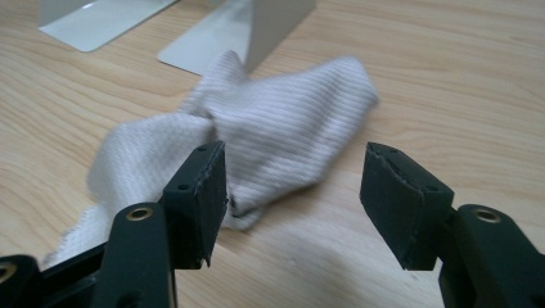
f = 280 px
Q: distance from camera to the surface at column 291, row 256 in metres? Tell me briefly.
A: 0.130 m.
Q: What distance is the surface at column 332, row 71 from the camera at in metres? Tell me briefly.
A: 0.143 m.
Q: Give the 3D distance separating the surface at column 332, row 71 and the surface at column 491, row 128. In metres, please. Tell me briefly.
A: I'd say 0.109 m.
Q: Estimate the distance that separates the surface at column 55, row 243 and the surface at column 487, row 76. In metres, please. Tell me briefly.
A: About 0.288 m apart.
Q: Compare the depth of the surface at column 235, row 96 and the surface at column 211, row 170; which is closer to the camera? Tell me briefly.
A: The surface at column 211, row 170 is nearer.
